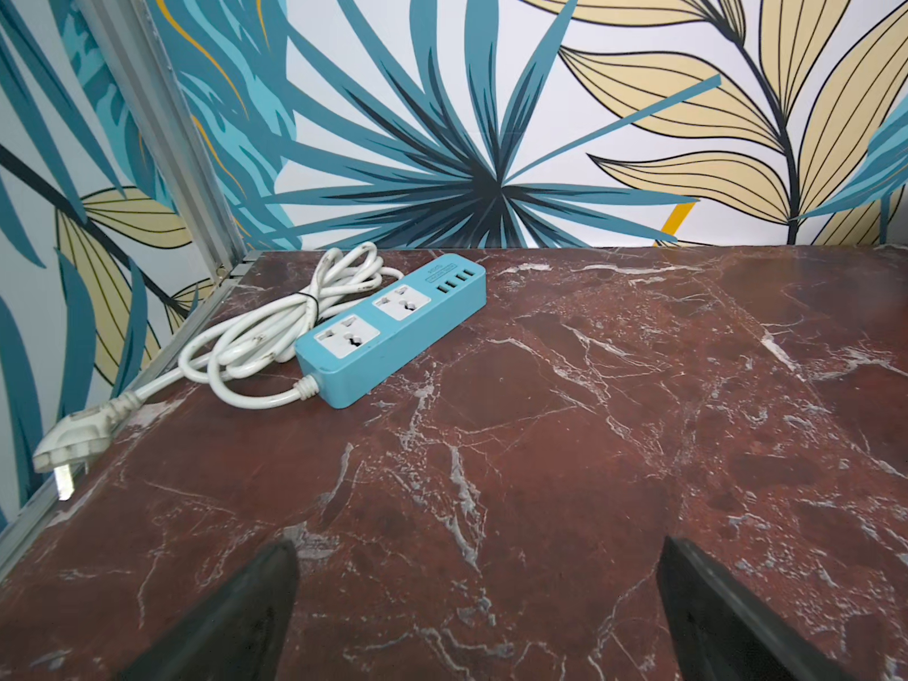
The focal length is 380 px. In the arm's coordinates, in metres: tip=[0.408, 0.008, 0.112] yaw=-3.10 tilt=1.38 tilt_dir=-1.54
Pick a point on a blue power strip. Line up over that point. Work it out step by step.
Blue power strip: pixel (394, 330)
Where the gripper would land: (472, 674)
Gap right in the picture ≈ -0.056 m
Gap up in the picture ≈ 0.172 m
Picture right, in the arm's axes = (cos(yaw), sin(yaw)) = (cos(-3.10), sin(-3.10)) = (-0.999, -0.042)
Picture up, in the arm's axes = (-sin(yaw), cos(yaw)) = (0.042, -0.999)
Move = gap right × picture right + gap up × picture up = -0.056 × (-0.999, -0.042) + 0.172 × (0.042, -0.999) = (0.063, -0.169) m
Target = tip + move = (0.408, 0.008) + (0.063, -0.169) = (0.471, -0.161) m
Distance to move = √(0.063² + (-0.169)²) = 0.180 m
Already lined up (within 0.02 m)? 0.180 ≥ 0.02, so no
